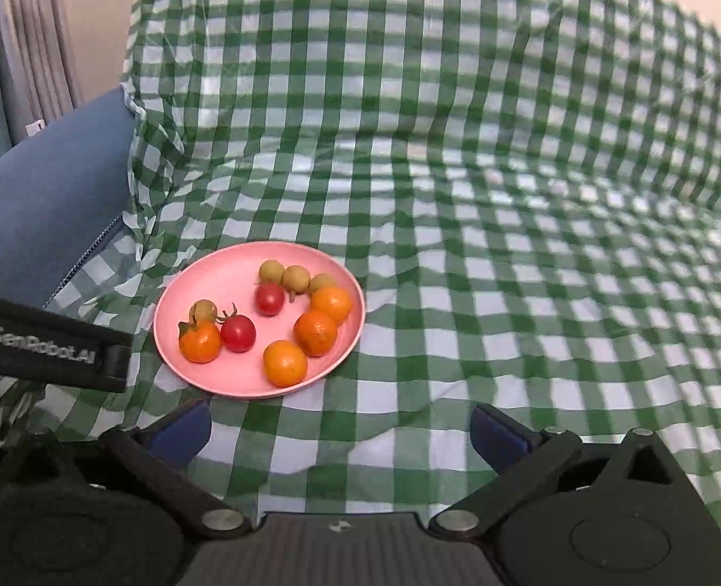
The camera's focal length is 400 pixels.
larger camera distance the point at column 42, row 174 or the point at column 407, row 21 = point at column 407, row 21
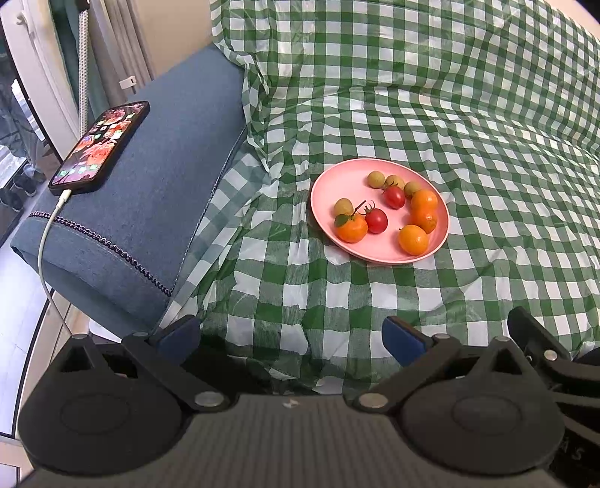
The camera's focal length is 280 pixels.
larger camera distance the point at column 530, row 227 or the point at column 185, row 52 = point at column 185, row 52
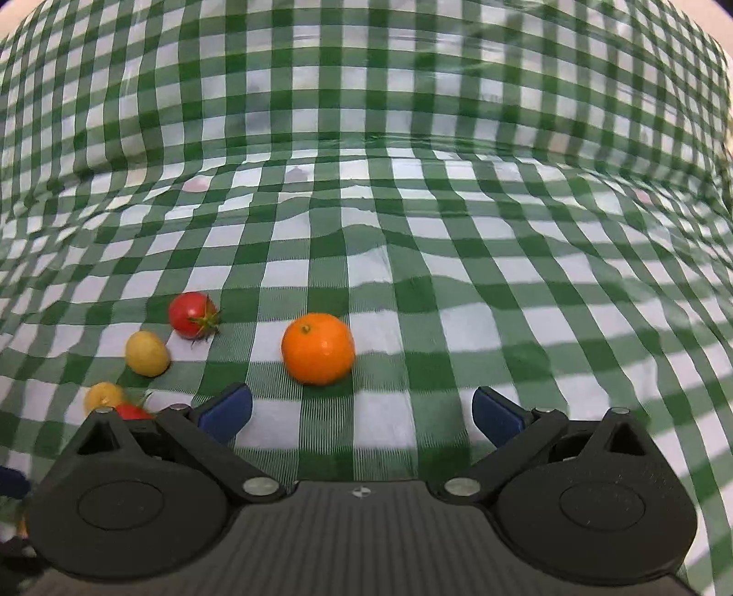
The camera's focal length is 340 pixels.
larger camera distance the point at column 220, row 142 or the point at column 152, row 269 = point at column 220, row 142
